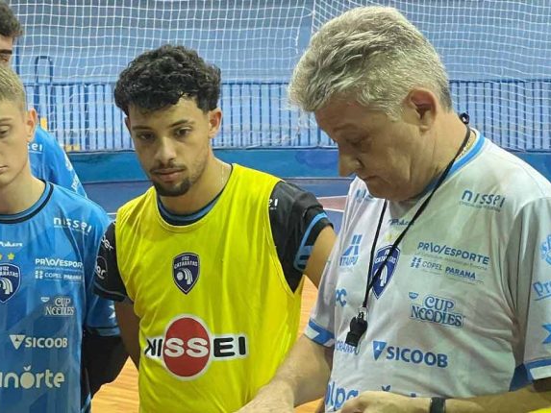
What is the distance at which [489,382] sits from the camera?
5.67 feet

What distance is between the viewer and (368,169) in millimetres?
1842

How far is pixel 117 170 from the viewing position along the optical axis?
1345cm

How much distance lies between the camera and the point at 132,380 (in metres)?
5.45

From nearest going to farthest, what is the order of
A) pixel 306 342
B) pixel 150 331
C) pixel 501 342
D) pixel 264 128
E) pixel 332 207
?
pixel 501 342, pixel 306 342, pixel 150 331, pixel 332 207, pixel 264 128

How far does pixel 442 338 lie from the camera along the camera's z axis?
5.77 feet

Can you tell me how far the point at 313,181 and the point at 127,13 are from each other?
416 centimetres

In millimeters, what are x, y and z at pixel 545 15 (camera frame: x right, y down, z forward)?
(4005, -2831, 14585)

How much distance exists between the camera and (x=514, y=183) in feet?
5.70

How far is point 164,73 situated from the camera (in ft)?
8.61

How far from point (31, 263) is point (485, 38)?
13.5 meters

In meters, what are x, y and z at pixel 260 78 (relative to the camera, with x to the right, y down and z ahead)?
(-0.25, -2.06, 15.67)

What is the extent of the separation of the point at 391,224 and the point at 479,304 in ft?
0.90

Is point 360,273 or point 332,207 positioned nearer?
point 360,273

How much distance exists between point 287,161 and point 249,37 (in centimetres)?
246

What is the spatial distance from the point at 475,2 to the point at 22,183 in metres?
13.1

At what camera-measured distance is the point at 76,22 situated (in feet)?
48.2

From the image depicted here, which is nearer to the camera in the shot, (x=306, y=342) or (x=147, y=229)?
(x=306, y=342)

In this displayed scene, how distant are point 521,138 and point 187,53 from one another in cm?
1278

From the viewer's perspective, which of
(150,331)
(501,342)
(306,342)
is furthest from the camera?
(150,331)

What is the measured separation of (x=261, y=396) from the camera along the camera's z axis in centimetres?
204

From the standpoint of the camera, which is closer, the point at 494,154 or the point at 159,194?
the point at 494,154

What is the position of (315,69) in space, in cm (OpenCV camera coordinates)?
(8, -26, 184)
